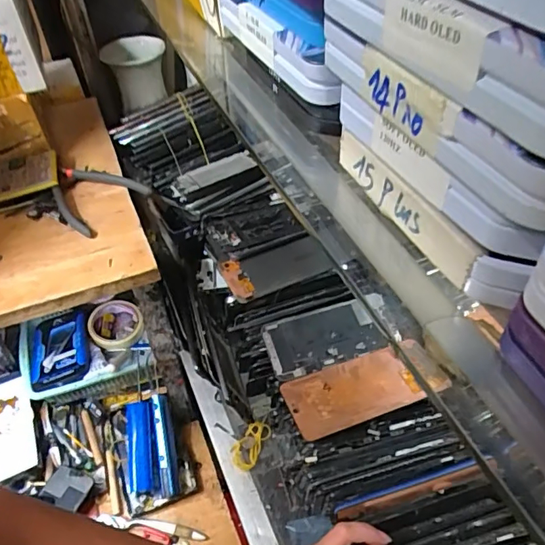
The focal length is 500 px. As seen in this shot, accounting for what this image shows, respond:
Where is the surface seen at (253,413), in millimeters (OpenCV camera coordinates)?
(-22, 162, 560)

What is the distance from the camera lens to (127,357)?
85.7cm

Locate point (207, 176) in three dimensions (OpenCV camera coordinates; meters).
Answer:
(-0.086, -0.126, 0.664)

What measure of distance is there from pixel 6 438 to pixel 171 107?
554 mm

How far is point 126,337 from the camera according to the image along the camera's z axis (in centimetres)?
85.2

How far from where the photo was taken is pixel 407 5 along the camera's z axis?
0.393ft

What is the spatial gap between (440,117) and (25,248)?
495mm

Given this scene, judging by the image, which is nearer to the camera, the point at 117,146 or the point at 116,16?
the point at 117,146

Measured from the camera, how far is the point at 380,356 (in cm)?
52.4

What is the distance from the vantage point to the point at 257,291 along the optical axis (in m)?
0.550

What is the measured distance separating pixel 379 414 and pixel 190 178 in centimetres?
38.7

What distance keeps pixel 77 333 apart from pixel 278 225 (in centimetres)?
44.5

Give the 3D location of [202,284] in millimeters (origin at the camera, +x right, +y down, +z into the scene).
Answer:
(-84, 15, 598)

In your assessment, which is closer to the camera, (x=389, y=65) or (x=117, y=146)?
(x=389, y=65)

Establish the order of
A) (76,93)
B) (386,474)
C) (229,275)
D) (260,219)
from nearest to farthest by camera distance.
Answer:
(386,474) → (229,275) → (260,219) → (76,93)

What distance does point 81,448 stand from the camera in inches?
29.86

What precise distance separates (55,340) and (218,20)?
0.719 m

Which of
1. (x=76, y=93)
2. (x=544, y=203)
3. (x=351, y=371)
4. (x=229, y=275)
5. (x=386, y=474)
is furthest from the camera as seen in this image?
(x=76, y=93)

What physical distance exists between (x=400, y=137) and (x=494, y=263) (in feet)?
0.146

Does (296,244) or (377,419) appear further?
(296,244)

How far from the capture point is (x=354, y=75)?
152 mm

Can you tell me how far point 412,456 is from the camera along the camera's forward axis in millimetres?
453

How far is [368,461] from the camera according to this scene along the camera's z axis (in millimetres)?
450
